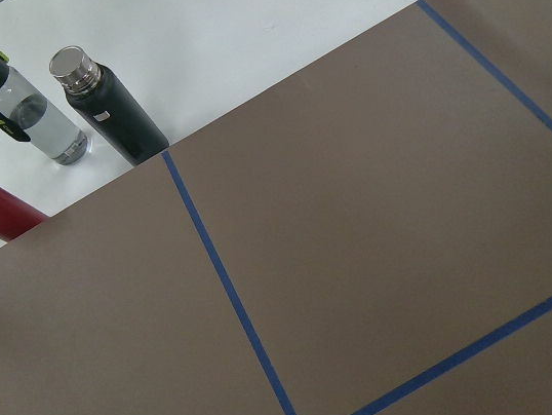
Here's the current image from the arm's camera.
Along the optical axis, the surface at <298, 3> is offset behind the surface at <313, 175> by 261 millimeters.
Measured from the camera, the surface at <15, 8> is 1024 millimeters away.
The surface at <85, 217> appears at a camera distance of 630 millimeters.
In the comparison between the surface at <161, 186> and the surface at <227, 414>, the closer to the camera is the surface at <227, 414>.
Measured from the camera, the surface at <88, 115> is 622 millimeters away.
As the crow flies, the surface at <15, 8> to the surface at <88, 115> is 604 millimeters.
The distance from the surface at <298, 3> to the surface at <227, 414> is 675 millimeters.
